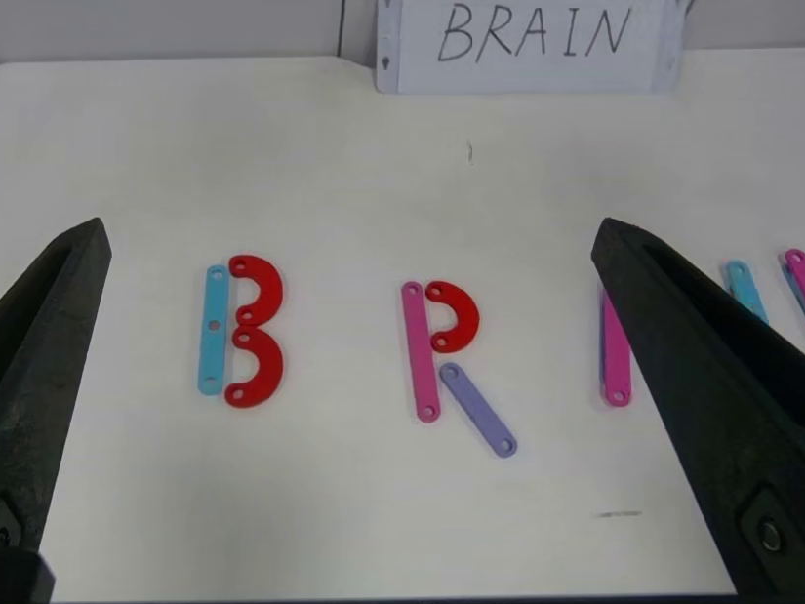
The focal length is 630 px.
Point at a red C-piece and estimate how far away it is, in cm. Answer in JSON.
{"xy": [453, 340], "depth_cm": 53.2}
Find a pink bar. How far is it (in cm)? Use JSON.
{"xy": [414, 291], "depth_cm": 55.8}
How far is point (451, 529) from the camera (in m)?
0.459
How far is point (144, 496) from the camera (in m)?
0.464
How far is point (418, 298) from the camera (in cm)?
55.1
